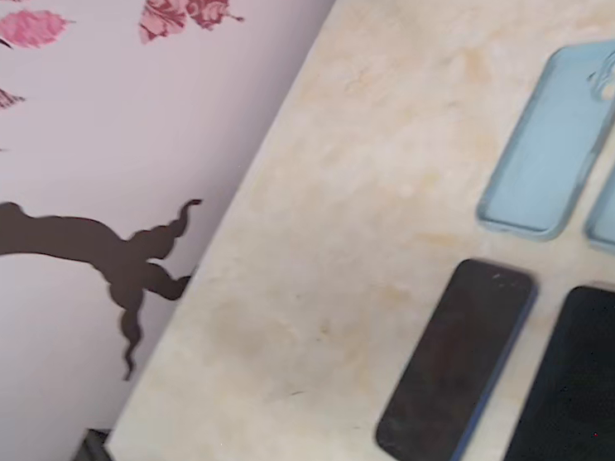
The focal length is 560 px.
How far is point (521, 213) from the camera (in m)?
0.407
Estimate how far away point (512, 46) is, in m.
0.488
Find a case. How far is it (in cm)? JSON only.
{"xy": [570, 112], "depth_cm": 41.3}
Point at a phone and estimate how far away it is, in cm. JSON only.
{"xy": [477, 319], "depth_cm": 38.9}
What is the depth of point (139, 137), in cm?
71.4
